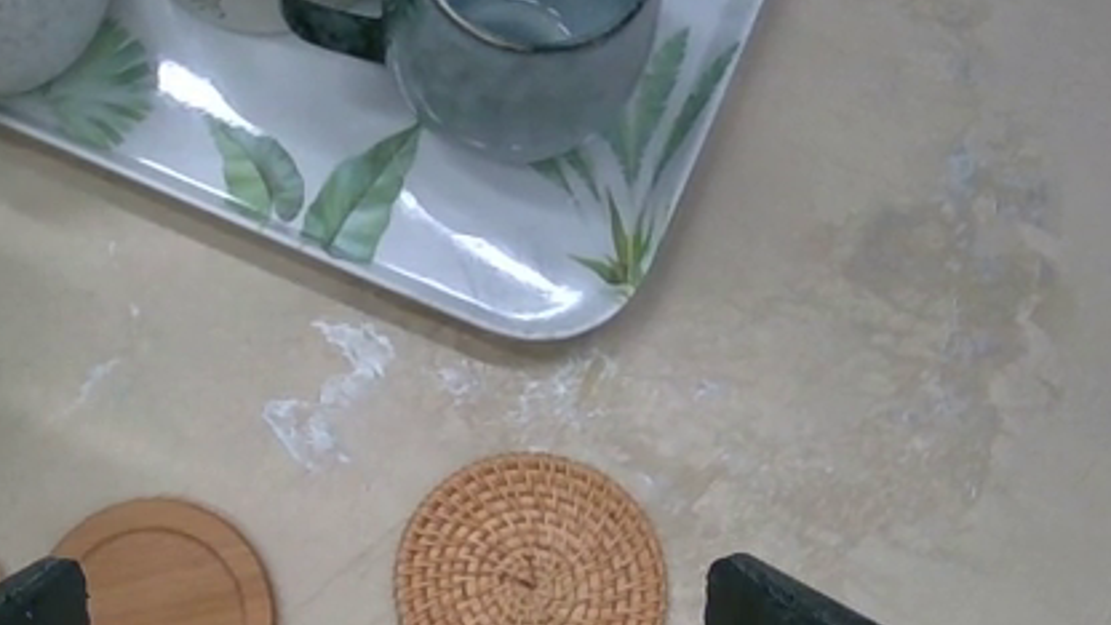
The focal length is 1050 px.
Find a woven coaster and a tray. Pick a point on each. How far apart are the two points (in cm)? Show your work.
Woven coaster: at (530, 567), depth ≈ 38.7 cm
Tray: at (287, 140), depth ≈ 41.1 cm
Difference across the image ≈ 18.9 cm
Depth difference = 41.1 − 38.7 = 2.4 cm
Distance = √(difference across the image² + depth difference²) = √(18.9² + 2.4²) = 19.1 cm
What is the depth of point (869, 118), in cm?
42.0
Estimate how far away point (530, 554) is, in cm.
38.8
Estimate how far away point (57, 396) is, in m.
0.400
